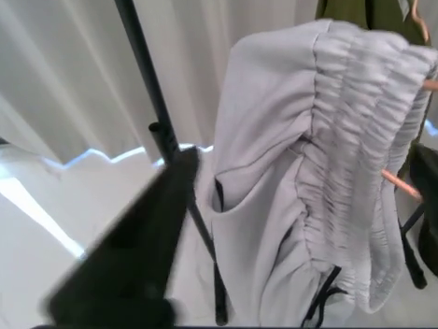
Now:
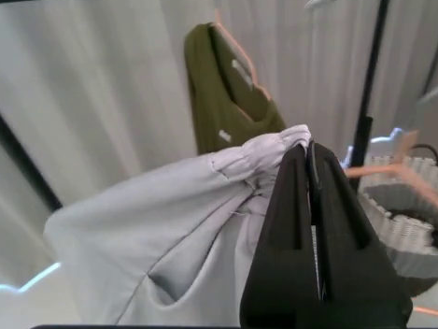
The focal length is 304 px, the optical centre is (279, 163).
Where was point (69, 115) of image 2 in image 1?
[178, 7]
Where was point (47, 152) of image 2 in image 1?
[151, 41]
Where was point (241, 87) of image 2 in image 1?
[389, 12]
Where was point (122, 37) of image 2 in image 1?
out of view
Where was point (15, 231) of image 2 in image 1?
[114, 109]
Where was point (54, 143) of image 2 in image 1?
[160, 33]
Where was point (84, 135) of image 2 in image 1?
[188, 32]
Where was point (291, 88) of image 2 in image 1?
hidden
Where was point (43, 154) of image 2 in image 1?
[148, 42]
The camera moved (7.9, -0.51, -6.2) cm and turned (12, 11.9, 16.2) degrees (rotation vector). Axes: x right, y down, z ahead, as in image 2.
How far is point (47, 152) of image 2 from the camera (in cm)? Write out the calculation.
In image 1: (151, 41)
Lens distortion: too large to triangulate
Depth ≈ 102.6 cm
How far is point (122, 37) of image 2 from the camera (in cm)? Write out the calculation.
In image 1: out of view, so can't triangulate
Depth ≈ 93.2 cm
